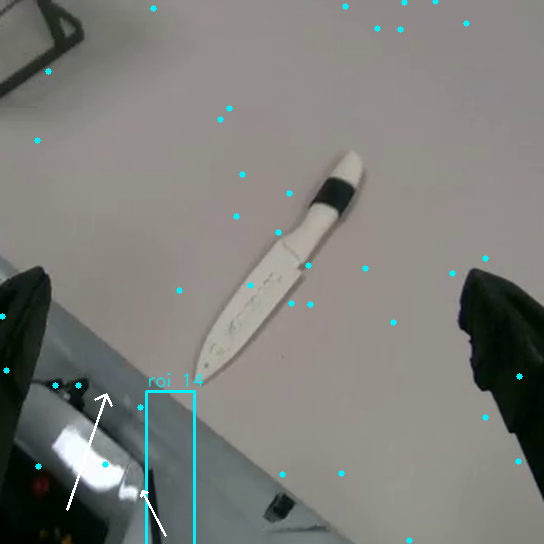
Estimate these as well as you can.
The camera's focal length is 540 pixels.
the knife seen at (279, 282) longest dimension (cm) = 18
